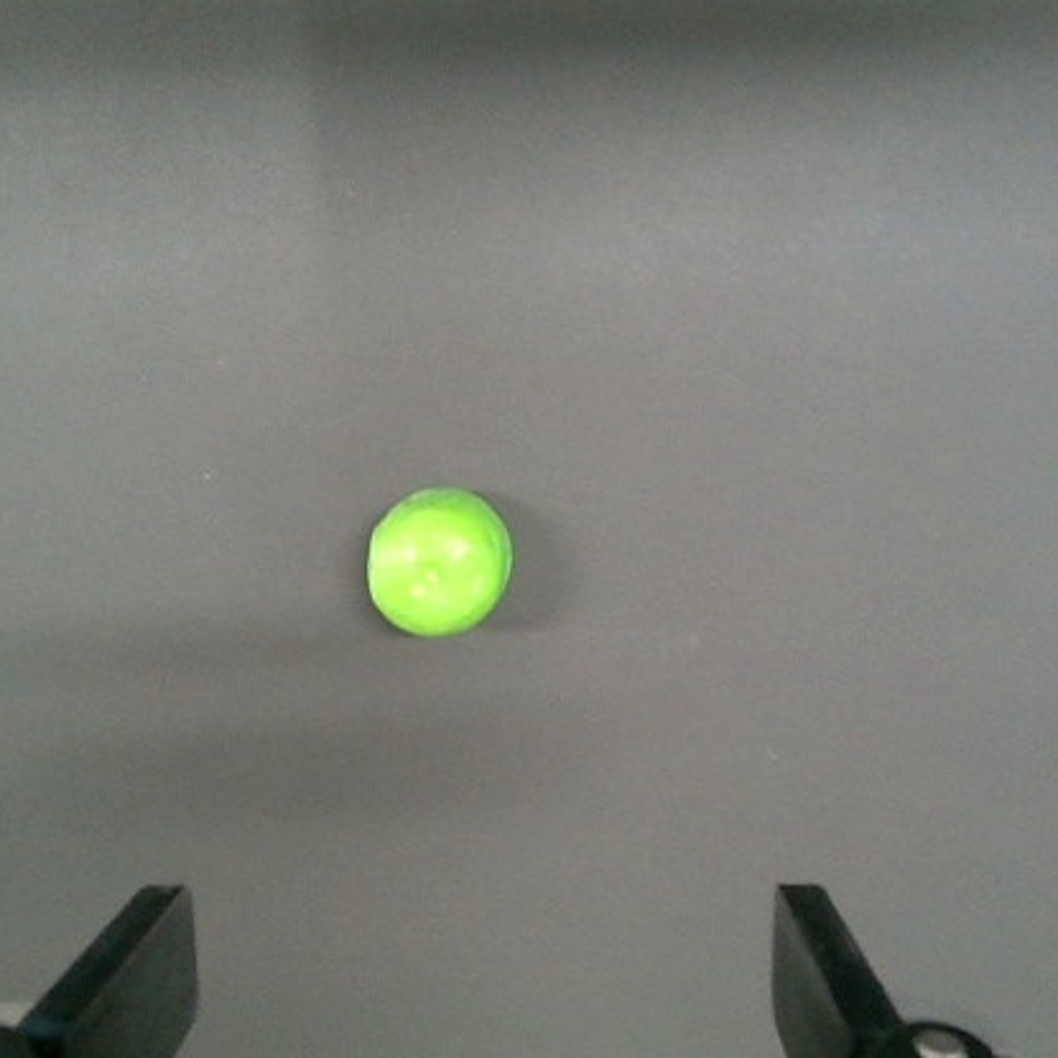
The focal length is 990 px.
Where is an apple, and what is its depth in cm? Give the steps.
Position in the image: (439, 562)
Edge pixels: (365, 563), (513, 563)
Size in pixels = 513 - 365 = 148 px
Physical size ≈ 7.6 cm
Depth = focal length * physical size / size in pixels = 990 * 7.6 / 148 = 50.8 cm
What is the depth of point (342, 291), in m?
0.528
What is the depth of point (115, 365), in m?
0.536
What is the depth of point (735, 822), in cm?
59.4
